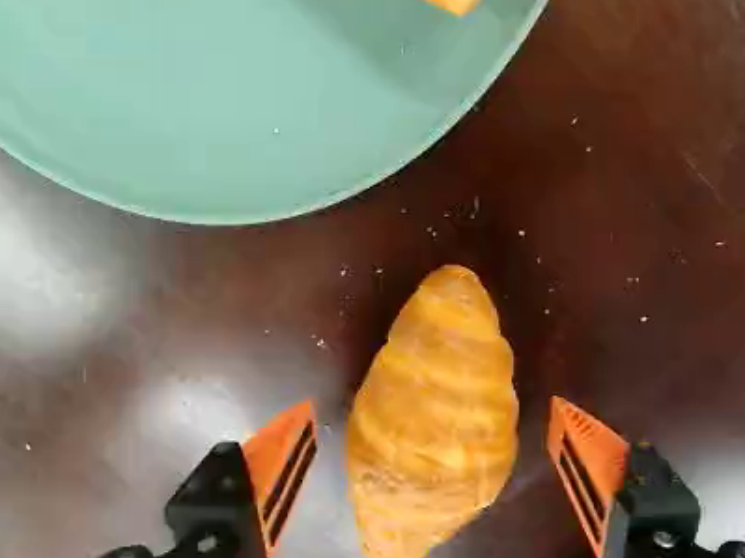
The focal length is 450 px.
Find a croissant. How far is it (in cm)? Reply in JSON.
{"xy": [434, 443], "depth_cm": 15.9}
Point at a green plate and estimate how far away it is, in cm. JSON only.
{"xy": [193, 47], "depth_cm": 15.1}
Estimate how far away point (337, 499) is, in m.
0.23
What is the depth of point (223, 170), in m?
0.16
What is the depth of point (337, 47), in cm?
15.0
